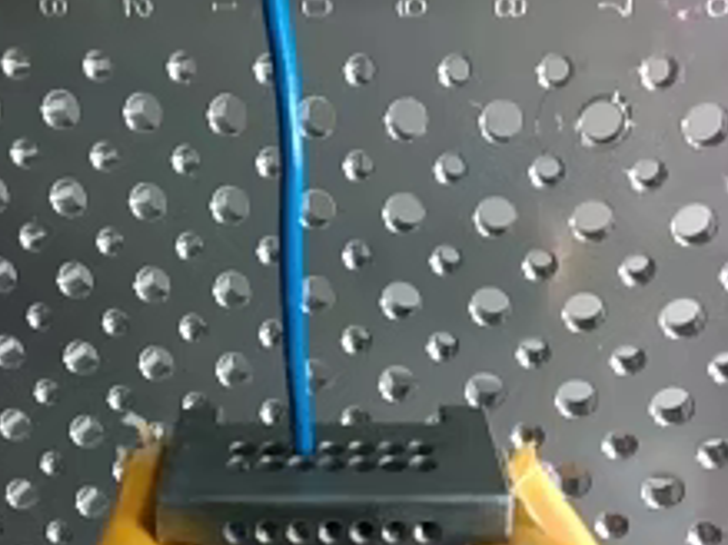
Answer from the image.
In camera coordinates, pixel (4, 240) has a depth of 9.5 inches.
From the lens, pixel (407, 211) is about 8.7 inches away.
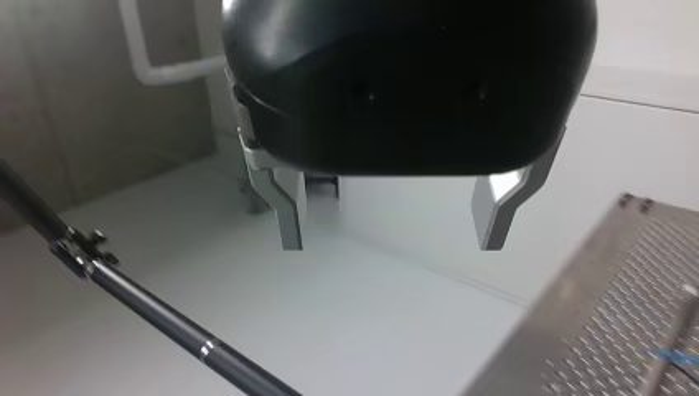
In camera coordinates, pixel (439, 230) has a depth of 65.5 inches.
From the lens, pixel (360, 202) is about 73.1 inches away.
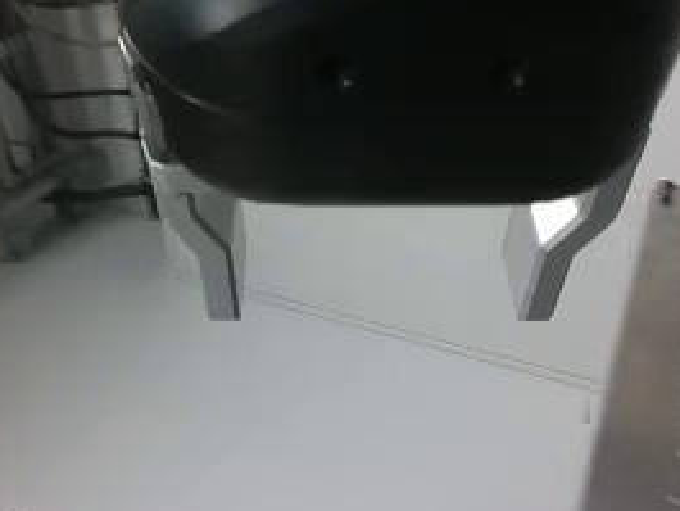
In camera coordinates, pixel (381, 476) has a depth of 53.3 inches.
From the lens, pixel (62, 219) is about 83.5 inches away.
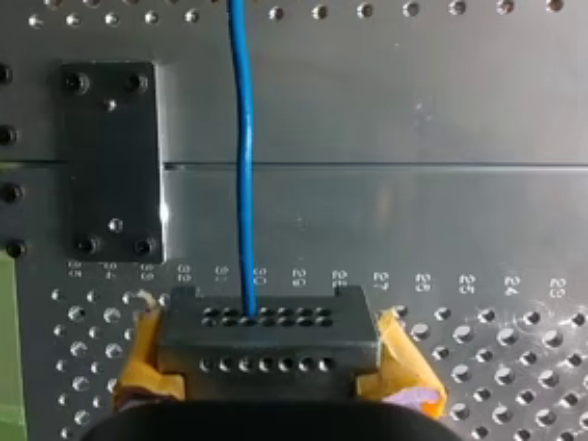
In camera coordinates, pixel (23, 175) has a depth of 12.6 inches.
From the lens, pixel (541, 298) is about 11.8 inches away.
